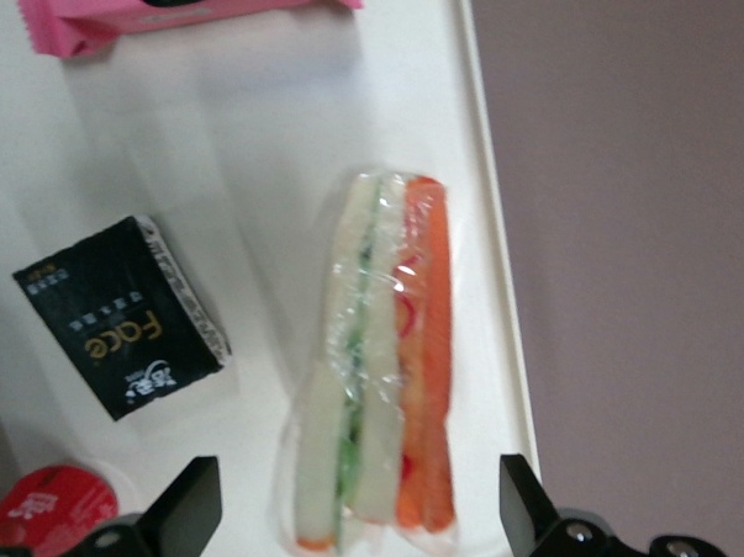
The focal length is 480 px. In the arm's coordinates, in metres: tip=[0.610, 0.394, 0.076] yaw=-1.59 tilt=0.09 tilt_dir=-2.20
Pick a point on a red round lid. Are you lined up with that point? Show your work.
Red round lid: pixel (49, 505)
Spot straight below the gripper: (363, 430)
Error right in the picture ~ -0.137 m
Error up in the picture ~ -0.043 m
Picture right, in the arm's axes = (cos(yaw), sin(yaw)) = (cos(-1.59), sin(-1.59)) = (-0.019, -1.000)
Picture up, in the arm's axes = (-sin(yaw), cos(yaw)) = (1.000, -0.019)
Move = error right * picture right + error up * picture up = -0.137 * (-0.019, -1.000) + (-0.043) * (1.000, -0.019) = (-0.040, 0.138) m
Goal = tip + move = (0.610, 0.394) + (-0.040, 0.138) = (0.570, 0.532) m
Distance to move = sqrt((-0.040)**2 + 0.138**2) = 0.144 m
Lined up (within 0.02 m)? 0.144 >= 0.02, so no
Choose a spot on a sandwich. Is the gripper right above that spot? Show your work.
Sandwich: pixel (378, 370)
Spot straight below the gripper: (363, 430)
Error right in the picture ~ 0.006 m
Error up in the picture ~ 0.022 m
Picture right, in the arm's axes = (cos(yaw), sin(yaw)) = (cos(-1.59), sin(-1.59)) = (-0.019, -1.000)
Picture up, in the arm's axes = (-sin(yaw), cos(yaw)) = (1.000, -0.019)
Move = error right * picture right + error up * picture up = 0.006 * (-0.019, -1.000) + 0.022 * (1.000, -0.019) = (0.022, -0.006) m
Goal = tip + move = (0.610, 0.394) + (0.022, -0.006) = (0.632, 0.388) m
Distance to move = sqrt(0.022**2 + (-0.006)**2) = 0.023 m
Lined up (within 0.02 m)? 0.023 >= 0.02, so no
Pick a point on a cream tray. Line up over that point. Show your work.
Cream tray: pixel (278, 185)
Spot straight below the gripper: (363, 430)
Error right in the picture ~ -0.036 m
Error up in the picture ~ 0.092 m
Picture right, in the arm's axes = (cos(yaw), sin(yaw)) = (cos(-1.59), sin(-1.59)) = (-0.019, -1.000)
Picture up, in the arm's axes = (-sin(yaw), cos(yaw)) = (1.000, -0.019)
Move = error right * picture right + error up * picture up = -0.036 * (-0.019, -1.000) + 0.092 * (1.000, -0.019) = (0.093, 0.034) m
Goal = tip + move = (0.610, 0.394) + (0.093, 0.034) = (0.703, 0.428) m
Distance to move = sqrt(0.093**2 + 0.034**2) = 0.099 m
Lined up already (within 0.02 m)? 0.099 >= 0.02, so no
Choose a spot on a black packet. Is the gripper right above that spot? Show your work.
Black packet: pixel (122, 314)
Spot straight below the gripper: (363, 430)
Error right in the picture ~ -0.096 m
Error up in the picture ~ 0.041 m
Picture right, in the arm's axes = (cos(yaw), sin(yaw)) = (cos(-1.59), sin(-1.59)) = (-0.019, -1.000)
Picture up, in the arm's axes = (-sin(yaw), cos(yaw)) = (1.000, -0.019)
Move = error right * picture right + error up * picture up = -0.096 * (-0.019, -1.000) + 0.041 * (1.000, -0.019) = (0.043, 0.095) m
Goal = tip + move = (0.610, 0.394) + (0.043, 0.095) = (0.653, 0.489) m
Distance to move = sqrt(0.043**2 + 0.095**2) = 0.104 m
Lined up (within 0.02 m)? 0.104 >= 0.02, so no
